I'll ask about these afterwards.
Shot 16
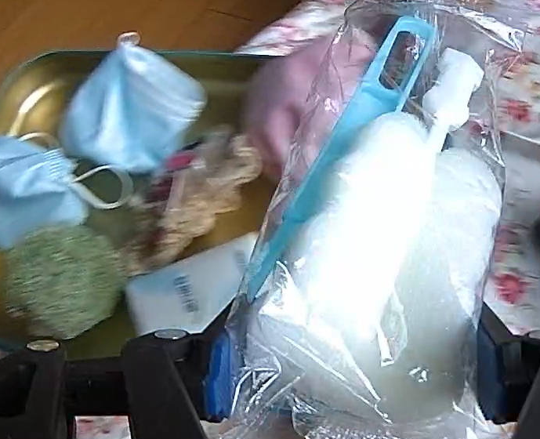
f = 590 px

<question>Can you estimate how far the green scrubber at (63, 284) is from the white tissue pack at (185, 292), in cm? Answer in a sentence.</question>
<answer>The white tissue pack at (185, 292) and the green scrubber at (63, 284) sit about 6.4 centimetres from each other.</answer>
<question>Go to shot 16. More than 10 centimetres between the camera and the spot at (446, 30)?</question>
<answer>Yep.</answer>
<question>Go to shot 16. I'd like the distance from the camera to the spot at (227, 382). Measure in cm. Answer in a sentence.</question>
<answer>The distance from the camera to the spot at (227, 382) is 11.8 centimetres.</answer>
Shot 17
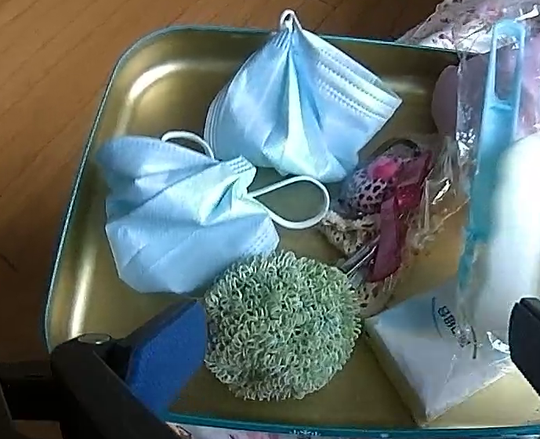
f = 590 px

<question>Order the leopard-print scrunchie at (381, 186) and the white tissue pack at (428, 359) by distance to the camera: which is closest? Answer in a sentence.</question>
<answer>Measured from the camera, the closer of the leopard-print scrunchie at (381, 186) and the white tissue pack at (428, 359) is the white tissue pack.</answer>
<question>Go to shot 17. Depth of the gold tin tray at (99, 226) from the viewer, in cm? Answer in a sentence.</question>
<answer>Relative to the camera, the gold tin tray at (99, 226) sits at a depth of 29.2 centimetres.</answer>
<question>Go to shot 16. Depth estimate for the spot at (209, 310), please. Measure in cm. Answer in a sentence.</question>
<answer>The range from the camera to the spot at (209, 310) is 28.7 centimetres.</answer>
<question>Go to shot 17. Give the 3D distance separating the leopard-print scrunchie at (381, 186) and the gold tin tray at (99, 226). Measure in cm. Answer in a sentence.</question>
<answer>The distance separating the leopard-print scrunchie at (381, 186) and the gold tin tray at (99, 226) is roughly 14.4 centimetres.</answer>
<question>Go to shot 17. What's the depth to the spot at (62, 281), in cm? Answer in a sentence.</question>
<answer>The z-distance from the camera to the spot at (62, 281) is 27.2 centimetres.</answer>
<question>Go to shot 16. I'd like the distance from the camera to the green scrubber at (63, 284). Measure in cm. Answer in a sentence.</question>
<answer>The z-distance from the camera to the green scrubber at (63, 284) is 28.7 centimetres.</answer>
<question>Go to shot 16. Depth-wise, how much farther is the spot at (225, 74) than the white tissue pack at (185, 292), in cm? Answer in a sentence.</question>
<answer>The spot at (225, 74) is more remote from the camera than the white tissue pack at (185, 292) by 8.2 centimetres.</answer>
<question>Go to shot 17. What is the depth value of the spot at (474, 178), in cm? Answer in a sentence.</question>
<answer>The picture puts the spot at (474, 178) at a depth of 24.2 centimetres.</answer>
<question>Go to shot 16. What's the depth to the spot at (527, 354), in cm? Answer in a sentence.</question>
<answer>Along the camera's viewing axis, the spot at (527, 354) is 10.1 centimetres out.</answer>
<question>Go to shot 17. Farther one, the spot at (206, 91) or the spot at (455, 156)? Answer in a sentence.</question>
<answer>Out of the spot at (206, 91) and the spot at (455, 156), the one further from the camera is the spot at (206, 91).</answer>
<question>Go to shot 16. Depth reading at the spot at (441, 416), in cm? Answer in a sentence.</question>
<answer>The camera is separated from the spot at (441, 416) by 12.0 centimetres.</answer>
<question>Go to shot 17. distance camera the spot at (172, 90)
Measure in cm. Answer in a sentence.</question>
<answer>In camera coordinates, the spot at (172, 90) has a depth of 32.7 centimetres.</answer>
